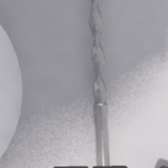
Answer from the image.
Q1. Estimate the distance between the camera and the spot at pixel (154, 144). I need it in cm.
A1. 16.5

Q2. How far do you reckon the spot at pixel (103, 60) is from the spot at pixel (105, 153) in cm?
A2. 3.3

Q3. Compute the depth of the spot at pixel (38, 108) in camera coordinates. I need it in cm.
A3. 16.4

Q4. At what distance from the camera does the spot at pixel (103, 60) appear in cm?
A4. 15.8

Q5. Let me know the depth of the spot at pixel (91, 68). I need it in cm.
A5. 16.2

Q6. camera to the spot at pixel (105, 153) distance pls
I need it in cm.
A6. 16.0

